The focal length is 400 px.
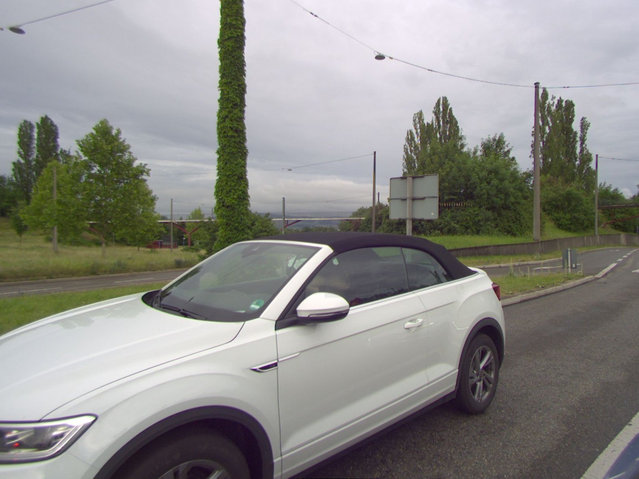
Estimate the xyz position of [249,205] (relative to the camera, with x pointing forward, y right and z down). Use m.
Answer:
(14.62, -2.55, -1.20)

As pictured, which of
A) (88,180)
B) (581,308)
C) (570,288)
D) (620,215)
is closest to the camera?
(581,308)

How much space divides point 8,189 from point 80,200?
65335 mm

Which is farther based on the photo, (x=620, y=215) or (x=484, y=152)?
(x=620, y=215)

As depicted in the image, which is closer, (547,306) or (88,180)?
(547,306)

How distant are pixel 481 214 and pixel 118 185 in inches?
1111

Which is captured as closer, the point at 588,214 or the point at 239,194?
the point at 239,194

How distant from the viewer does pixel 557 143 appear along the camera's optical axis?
66.2 meters

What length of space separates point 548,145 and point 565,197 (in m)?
24.9

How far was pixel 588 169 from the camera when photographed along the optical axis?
6419 cm

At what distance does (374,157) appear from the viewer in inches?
1666

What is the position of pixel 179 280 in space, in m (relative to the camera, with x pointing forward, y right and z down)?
(3.19, -1.11, 0.31)

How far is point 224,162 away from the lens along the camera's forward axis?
14.4 meters

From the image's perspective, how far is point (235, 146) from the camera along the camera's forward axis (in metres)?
14.4

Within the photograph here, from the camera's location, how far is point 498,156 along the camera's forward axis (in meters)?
35.3

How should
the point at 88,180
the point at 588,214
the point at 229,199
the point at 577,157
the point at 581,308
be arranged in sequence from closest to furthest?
the point at 581,308 → the point at 229,199 → the point at 88,180 → the point at 588,214 → the point at 577,157

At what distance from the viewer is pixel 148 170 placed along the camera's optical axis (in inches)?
1197

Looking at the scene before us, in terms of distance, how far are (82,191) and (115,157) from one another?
322 cm

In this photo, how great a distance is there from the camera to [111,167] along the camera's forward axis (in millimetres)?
29756

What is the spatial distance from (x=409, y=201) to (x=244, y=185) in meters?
5.95

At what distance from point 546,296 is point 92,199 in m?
29.3

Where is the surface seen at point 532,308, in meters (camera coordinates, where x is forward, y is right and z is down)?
(8.27, 4.52, 1.41)

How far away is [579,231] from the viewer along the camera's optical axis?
43447mm
